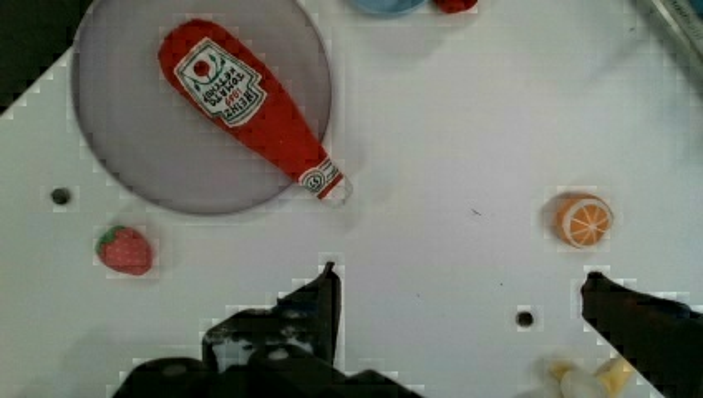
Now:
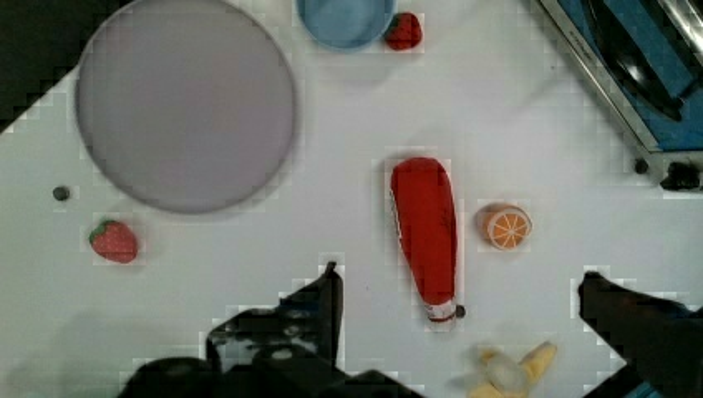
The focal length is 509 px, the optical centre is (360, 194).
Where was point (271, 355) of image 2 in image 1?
on the gripper
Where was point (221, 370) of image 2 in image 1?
on the gripper
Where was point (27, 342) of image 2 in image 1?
out of view
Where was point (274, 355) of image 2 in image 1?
on the gripper
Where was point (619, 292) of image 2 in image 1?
on the gripper
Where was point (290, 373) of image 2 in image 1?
on the gripper
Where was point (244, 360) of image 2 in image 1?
on the gripper
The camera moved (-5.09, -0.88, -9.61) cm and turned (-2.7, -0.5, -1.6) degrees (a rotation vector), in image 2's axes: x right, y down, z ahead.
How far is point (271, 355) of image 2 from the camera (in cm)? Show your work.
Match in image 1: it moves with the camera, so can't triangulate
Depth ≈ 10.0 cm
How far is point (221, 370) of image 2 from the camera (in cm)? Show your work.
Match in image 1: it moves with the camera, so can't triangulate
Depth ≈ 10.0 cm
